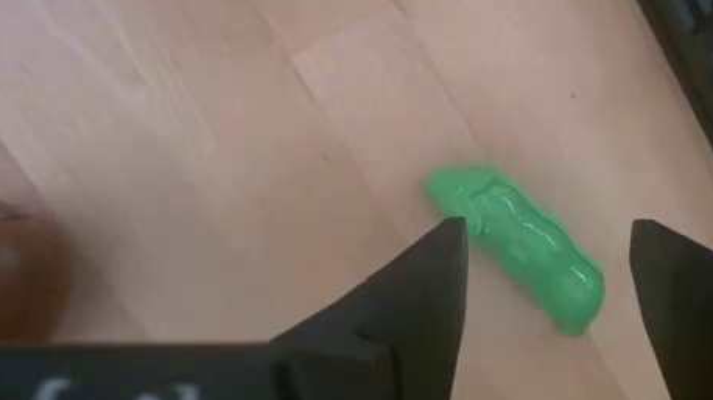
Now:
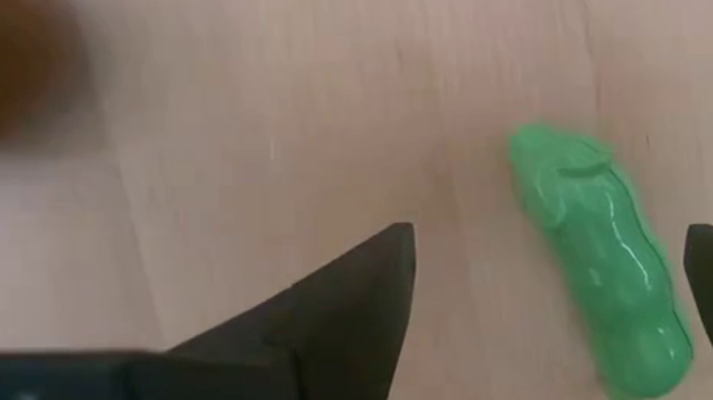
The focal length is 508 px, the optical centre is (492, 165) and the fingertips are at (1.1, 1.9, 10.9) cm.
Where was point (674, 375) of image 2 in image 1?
[598, 298]
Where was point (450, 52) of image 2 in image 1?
[360, 142]
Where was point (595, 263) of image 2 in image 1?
[517, 247]
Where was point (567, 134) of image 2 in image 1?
[463, 167]
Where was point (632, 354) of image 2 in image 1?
[564, 295]
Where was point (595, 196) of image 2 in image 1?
[497, 202]
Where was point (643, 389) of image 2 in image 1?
[582, 316]
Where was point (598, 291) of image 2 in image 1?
[525, 264]
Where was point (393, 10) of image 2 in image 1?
[307, 129]
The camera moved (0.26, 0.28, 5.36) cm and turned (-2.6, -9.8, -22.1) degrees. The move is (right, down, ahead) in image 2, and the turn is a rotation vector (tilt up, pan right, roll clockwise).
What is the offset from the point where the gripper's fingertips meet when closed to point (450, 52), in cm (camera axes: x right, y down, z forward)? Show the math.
Same point in image 1: (360, 142)
Lens distortion: small
Without the rotation = (360, 142) rotated by (2.6, 9.8, 22.1) degrees = (469, 90)
Disparity in y = 90 - 52 = 38 px
Pixels from centre = 90 - 165 = -75 px
Depth = (focal length * move down - pixels from centre * move ahead) / disparity = (508 * 0.28 - (-75) * 5.36) / 38 = (142.24 - (-402)) / 38 = 544.24 / 38 = 14.3 cm
Right of the camera = (x - centre x) * depth / focal length = (450 - 492) * 14.3 / 508 = -1.2 cm
Down from the camera = (y - centre y) * depth / focal length = (52 - 165) * 14.3 / 508 = -3.2 cm
From the fingertips = (right, down, depth) - fingertips = (-1.2, -3.2, 14.3) - (1.1, 1.9, 10.9) = (-2.3, -5.1, 3.4) cm
Between the fingers? no
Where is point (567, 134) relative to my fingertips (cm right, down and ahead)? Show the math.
Same point in image 1: (463, 167)
Lens distortion: small
Without the rotation = (463, 167) rotated by (2.6, 9.8, 22.1) degrees = (554, 150)
Disparity in y = 150 - 134 = 16 px
Pixels from centre = 150 - 165 = -15 px
Depth = (focal length * move down - pixels from centre * move ahead) / disparity = (508 * 0.28 - (-15) * 5.36) / 16 = (142.24 - (-80.4)) / 16 = 222.64 / 16 = 13.9 cm
Right of the camera = (x - centre x) * depth / focal length = (567 - 492) * 13.9 / 508 = 2.1 cm
Down from the camera = (y - centre y) * depth / focal length = (134 - 165) * 13.9 / 508 = -0.8 cm
From the fingertips = (right, down, depth) - fingertips = (2.1, -0.8, 13.9) - (1.1, 1.9, 10.9) = (1.0, -2.7, 3.0) cm
Between the fingers? no
